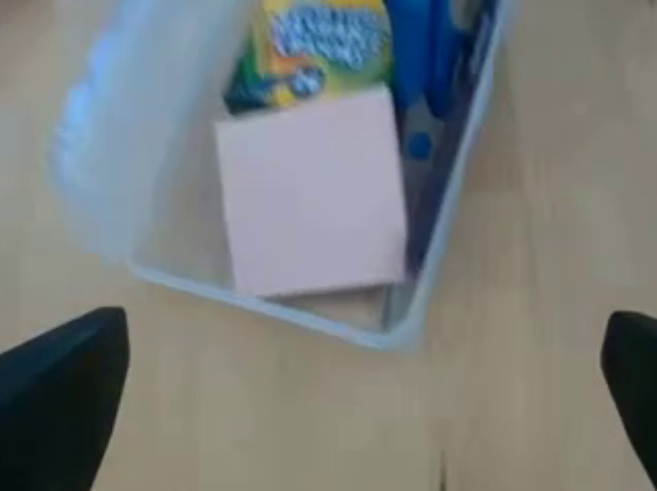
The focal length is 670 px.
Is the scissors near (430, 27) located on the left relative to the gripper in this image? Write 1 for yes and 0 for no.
0
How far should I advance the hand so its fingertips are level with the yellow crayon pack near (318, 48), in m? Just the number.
0.196
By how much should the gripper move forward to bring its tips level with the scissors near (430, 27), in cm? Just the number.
18.1
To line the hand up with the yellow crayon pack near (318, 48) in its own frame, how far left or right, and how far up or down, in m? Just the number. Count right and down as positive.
[-0.004, -0.034]
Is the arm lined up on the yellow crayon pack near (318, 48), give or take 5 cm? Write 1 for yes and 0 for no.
1
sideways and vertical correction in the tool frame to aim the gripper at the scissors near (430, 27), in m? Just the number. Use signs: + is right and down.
[0.041, -0.043]
